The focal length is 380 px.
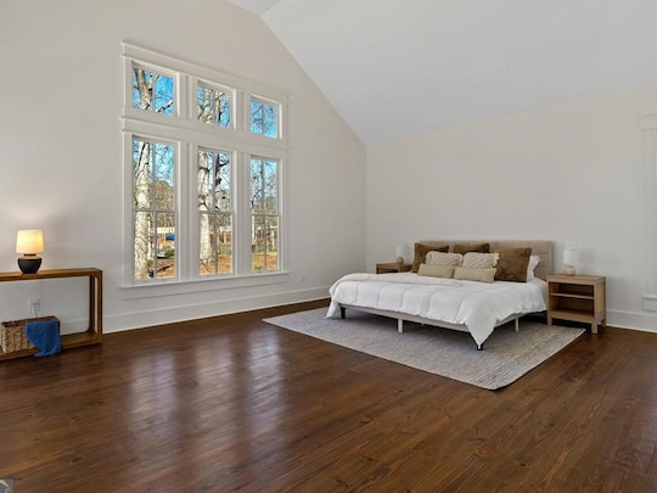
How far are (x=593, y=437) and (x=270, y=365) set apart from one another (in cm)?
228

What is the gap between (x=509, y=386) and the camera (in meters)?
2.84

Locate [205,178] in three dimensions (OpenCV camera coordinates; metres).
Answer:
(-1.72, -0.95, 5.29)

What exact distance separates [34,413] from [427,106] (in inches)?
235

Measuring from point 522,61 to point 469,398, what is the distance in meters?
4.17

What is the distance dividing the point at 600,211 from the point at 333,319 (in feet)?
11.8

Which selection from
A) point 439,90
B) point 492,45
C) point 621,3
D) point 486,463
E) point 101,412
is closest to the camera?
point 486,463

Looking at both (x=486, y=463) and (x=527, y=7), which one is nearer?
(x=486, y=463)

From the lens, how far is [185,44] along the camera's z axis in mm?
4954

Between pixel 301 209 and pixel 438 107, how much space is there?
2713 mm

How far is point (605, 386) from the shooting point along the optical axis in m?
2.81

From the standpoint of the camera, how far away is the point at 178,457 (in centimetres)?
192

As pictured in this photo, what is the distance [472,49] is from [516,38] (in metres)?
0.52

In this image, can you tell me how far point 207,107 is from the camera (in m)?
5.30

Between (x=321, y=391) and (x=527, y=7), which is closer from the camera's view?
(x=321, y=391)

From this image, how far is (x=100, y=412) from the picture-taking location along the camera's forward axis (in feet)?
7.92

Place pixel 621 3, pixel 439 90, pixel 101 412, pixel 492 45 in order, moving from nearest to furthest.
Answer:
pixel 101 412 < pixel 621 3 < pixel 492 45 < pixel 439 90

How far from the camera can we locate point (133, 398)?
2617mm

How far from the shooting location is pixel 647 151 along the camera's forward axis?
441 centimetres

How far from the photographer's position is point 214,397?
2640 mm

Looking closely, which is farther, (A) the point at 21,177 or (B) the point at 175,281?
(B) the point at 175,281

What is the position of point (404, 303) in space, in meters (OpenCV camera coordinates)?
(0.83, 0.63, 4.19)

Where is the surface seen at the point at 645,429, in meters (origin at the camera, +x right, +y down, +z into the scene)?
(1.80, 1.04, 2.19)
